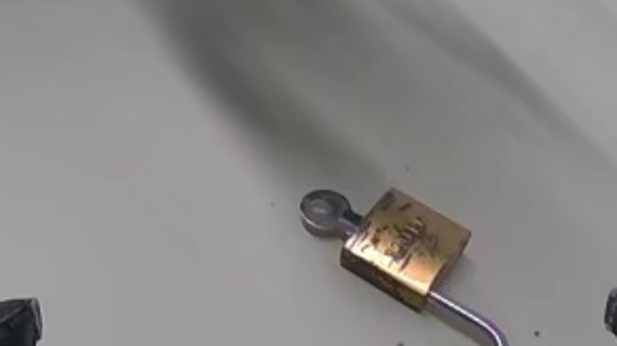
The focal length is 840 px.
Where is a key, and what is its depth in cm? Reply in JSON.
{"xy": [326, 212], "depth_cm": 21.1}
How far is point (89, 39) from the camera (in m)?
0.244
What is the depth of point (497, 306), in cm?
20.0
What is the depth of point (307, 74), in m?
0.245
